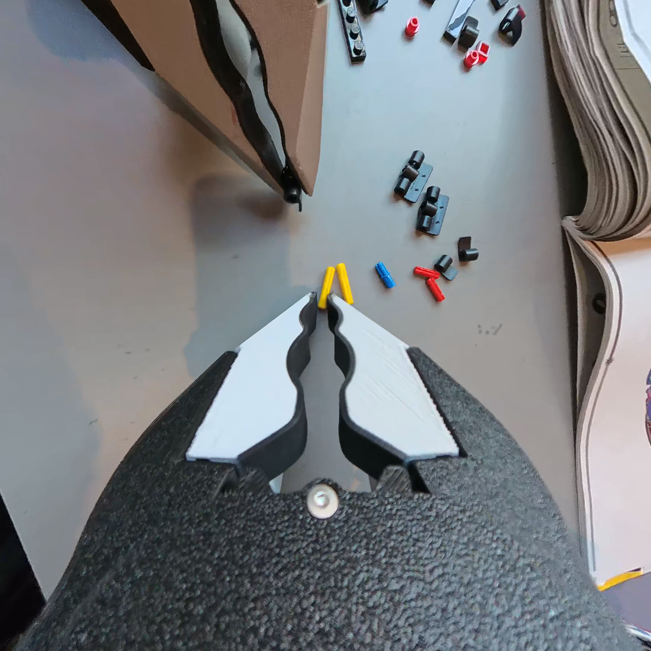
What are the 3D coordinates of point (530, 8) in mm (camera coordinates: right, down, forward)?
(123, -191, 166)

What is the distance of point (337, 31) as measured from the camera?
0.147m

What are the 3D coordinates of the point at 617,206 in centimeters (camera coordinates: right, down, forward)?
(15.8, -6.4, 15.0)

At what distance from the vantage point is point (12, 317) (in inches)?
5.09

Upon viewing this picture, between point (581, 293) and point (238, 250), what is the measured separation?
214 millimetres

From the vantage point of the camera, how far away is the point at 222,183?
0.467 ft

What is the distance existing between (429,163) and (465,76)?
2.16 inches

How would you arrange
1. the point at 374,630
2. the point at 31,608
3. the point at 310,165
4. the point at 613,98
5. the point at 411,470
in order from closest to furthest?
the point at 374,630 → the point at 411,470 → the point at 310,165 → the point at 613,98 → the point at 31,608

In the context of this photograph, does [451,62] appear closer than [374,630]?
No

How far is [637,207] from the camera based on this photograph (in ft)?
0.467

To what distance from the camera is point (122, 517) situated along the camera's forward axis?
52 mm

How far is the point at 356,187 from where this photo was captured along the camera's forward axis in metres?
0.155

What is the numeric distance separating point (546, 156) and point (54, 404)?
12.27 inches

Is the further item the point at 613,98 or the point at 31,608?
the point at 31,608

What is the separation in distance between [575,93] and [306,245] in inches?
7.00

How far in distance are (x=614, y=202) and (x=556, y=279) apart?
4.9 centimetres

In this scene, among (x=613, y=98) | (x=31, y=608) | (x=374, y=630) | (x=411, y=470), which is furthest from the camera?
(x=31, y=608)

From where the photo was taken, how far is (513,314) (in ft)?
0.587

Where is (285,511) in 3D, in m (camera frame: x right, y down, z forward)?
(-0.007, 0.034, 0.050)

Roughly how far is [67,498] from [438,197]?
252 mm

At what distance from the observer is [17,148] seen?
0.410 feet

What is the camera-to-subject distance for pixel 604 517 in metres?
0.202

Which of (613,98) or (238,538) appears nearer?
(238,538)
